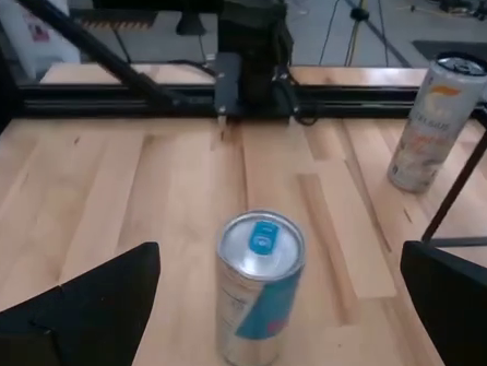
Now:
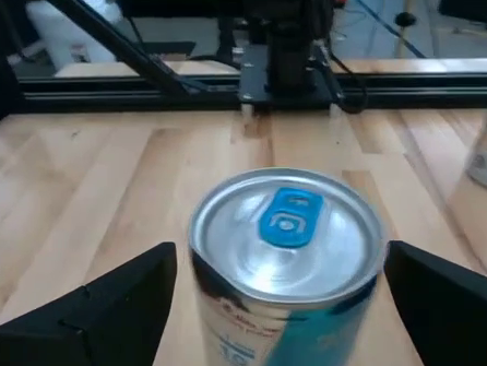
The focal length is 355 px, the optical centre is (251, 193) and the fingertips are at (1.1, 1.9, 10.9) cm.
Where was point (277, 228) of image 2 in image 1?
[258, 244]
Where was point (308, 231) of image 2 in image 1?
[272, 245]
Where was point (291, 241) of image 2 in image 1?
[264, 251]
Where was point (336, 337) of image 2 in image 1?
[286, 294]
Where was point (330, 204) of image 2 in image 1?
[282, 230]
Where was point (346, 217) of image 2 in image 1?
[290, 237]
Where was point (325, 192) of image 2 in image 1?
[280, 223]
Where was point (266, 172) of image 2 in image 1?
[253, 213]
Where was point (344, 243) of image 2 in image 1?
[288, 251]
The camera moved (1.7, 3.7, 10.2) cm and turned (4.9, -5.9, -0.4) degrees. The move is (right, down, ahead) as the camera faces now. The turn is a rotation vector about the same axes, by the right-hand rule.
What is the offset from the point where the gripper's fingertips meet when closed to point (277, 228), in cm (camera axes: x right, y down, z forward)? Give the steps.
In image 1: (258, 244)
Lens distortion: small
Without the rotation = (258, 244) rotated by (-4.9, 5.9, 0.4) degrees = (295, 276)
Shift in y = 276 − 228 = 48 px
Pixels from centre = 276 − 193 = 83 px
Depth = (focal length × move down − pixels from centre × move ahead) ÷ shift = (355 × 3.7 − 83 × 10.2) ÷ 48 = (1313.5 − 846.6) ÷ 48 = 466.9 ÷ 48 = 9.7 cm
Right of the camera = (x − centre x) × depth ÷ focal length = (277 − 251) × 9.7 ÷ 355 = 0.7 cm
Down from the camera = (y − centre y) × depth ÷ focal length = (228 − 193) × 9.7 ÷ 355 = 1.0 cm
From the fingertips = (right, down, depth) − fingertips = (0.7, 1.0, 9.7) − (1.1, 1.9, 10.9) = (-0.4, -0.9, -1.2) cm
If I closed now, would that point be between the fingertips? maybe
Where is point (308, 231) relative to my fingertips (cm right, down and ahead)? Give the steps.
In image 1: (272, 245)
Lens distortion: small
Without the rotation = (272, 245) rotated by (-4.9, 5.9, 0.4) degrees = (309, 278)
Shift in y = 278 − 231 = 47 px
Pixels from centre = 278 − 193 = 85 px
Depth = (focal length × move down − pixels from centre × move ahead) ÷ shift = (355 × 3.7 − 85 × 10.2) ÷ 47 = (1313.5 − 867) ÷ 47 = 446.5 ÷ 47 = 9.5 cm
Right of the camera = (x − centre x) × depth ÷ focal length = (308 − 251) × 9.5 ÷ 355 = 1.5 cm
Down from the camera = (y − centre y) × depth ÷ focal length = (231 − 193) × 9.5 ÷ 355 = 1.0 cm
From the fingertips = (right, down, depth) − fingertips = (1.5, 1.0, 9.5) − (1.1, 1.9, 10.9) = (0.4, -0.9, -1.4) cm
If I closed now, would that point be between the fingertips? maybe
